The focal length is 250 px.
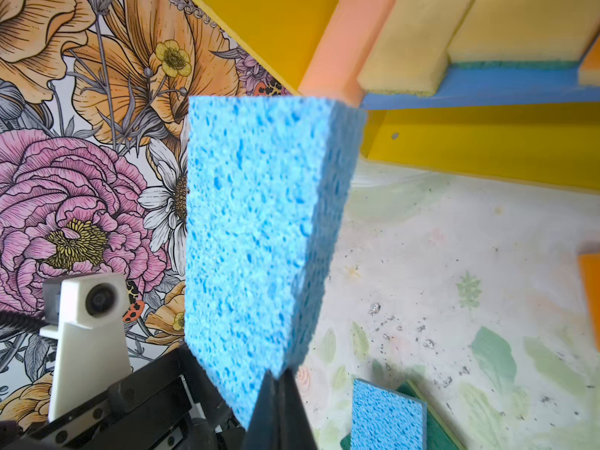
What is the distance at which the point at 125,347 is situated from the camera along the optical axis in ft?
0.581

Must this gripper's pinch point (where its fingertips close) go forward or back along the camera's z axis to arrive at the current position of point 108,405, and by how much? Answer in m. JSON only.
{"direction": "forward", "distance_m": 0.063}

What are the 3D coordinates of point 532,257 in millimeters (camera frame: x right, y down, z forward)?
(218, 30, 258)

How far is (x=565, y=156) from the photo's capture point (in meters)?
0.257

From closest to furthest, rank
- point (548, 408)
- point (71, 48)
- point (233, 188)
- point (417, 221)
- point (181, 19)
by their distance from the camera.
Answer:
point (233, 188)
point (548, 408)
point (417, 221)
point (71, 48)
point (181, 19)

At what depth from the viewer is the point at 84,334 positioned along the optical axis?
0.500 feet

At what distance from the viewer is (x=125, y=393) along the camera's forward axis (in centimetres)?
15.4

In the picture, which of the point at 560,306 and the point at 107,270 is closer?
the point at 560,306

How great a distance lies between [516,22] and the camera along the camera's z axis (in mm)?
169

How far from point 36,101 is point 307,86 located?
428 millimetres

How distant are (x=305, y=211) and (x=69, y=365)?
0.618 feet

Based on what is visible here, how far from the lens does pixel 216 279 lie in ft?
0.346

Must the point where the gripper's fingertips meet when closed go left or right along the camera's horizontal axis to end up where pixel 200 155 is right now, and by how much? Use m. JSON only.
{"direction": "left", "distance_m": 0.032}

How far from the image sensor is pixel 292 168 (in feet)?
0.232

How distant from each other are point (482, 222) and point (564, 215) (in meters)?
0.058

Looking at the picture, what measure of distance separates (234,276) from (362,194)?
1.105 ft

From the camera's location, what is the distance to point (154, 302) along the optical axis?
55.0 centimetres

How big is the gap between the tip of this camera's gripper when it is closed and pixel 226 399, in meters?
0.037

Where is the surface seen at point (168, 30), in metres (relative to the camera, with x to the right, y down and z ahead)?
(-0.244, -0.336, 0.464)

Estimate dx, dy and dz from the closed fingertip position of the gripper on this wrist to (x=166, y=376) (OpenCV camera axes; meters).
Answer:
(-0.094, 0.054, 0.090)

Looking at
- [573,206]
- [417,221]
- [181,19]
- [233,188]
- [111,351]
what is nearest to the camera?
[233,188]

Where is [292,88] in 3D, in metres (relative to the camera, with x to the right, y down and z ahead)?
(-0.010, -0.142, 0.292)

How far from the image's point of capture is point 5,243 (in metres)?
0.372

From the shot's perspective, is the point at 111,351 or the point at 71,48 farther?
the point at 71,48

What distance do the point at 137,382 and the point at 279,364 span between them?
148mm

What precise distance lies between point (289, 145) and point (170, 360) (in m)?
0.196

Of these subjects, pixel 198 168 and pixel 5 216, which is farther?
pixel 5 216
